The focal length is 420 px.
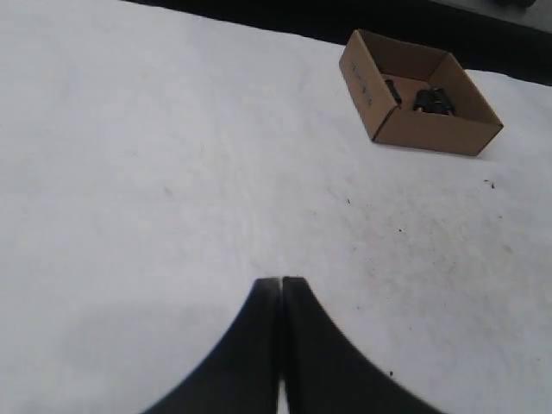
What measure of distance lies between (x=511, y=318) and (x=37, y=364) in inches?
13.42

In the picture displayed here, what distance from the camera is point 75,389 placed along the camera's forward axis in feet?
0.735

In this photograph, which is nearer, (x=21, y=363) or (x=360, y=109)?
(x=21, y=363)

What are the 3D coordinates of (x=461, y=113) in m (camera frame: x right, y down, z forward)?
(0.223, -0.091, 0.518)

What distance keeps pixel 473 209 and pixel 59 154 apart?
37.8 centimetres

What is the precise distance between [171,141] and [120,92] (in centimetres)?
6.9

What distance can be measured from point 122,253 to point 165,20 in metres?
0.306

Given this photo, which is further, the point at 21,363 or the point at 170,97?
the point at 170,97

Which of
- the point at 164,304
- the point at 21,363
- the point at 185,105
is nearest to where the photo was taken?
the point at 21,363

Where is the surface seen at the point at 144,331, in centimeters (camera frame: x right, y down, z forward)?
(-7.8, 8.5, 25.4)

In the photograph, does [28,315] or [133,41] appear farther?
[133,41]

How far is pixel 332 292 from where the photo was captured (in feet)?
1.025

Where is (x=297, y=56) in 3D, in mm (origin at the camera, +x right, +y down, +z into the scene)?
(26, -162, 523)

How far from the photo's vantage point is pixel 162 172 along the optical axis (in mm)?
337

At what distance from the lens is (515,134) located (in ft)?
1.850

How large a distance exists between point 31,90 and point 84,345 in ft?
0.725

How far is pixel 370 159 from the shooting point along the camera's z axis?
432mm

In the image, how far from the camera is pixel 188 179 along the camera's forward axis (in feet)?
1.116

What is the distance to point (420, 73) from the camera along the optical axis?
0.579m

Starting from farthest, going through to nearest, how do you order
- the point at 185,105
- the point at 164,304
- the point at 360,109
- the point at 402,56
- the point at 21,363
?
the point at 402,56, the point at 360,109, the point at 185,105, the point at 164,304, the point at 21,363

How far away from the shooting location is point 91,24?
433mm

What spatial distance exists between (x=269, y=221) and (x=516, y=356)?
21.3 centimetres

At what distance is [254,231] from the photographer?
1.070ft
